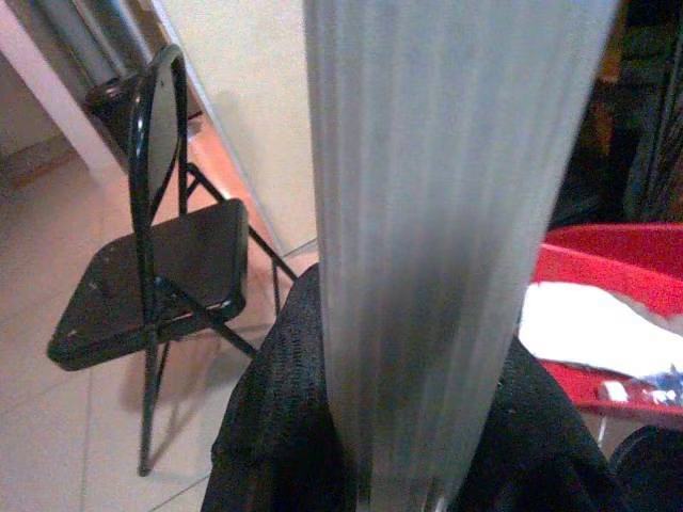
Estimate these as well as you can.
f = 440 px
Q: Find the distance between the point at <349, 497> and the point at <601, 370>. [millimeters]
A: 501 mm.
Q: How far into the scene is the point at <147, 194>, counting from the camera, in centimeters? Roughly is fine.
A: 60 cm.
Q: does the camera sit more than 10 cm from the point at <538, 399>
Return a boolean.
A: False
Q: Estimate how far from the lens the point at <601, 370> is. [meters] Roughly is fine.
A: 0.47 m.
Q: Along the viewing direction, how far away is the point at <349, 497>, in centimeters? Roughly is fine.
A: 6 cm.
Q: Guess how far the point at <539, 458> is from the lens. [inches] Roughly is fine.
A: 2 in.
